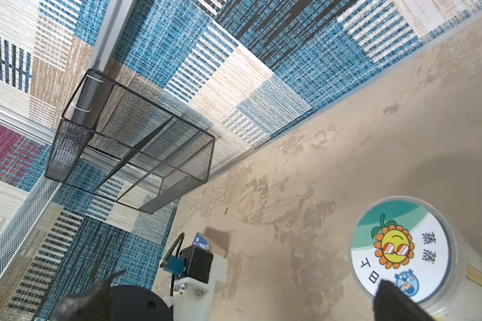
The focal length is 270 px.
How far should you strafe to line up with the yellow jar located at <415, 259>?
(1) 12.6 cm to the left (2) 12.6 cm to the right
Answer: 2
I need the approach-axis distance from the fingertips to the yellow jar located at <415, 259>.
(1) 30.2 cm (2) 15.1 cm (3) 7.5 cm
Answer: 3
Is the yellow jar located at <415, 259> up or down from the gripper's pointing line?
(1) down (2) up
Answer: 1
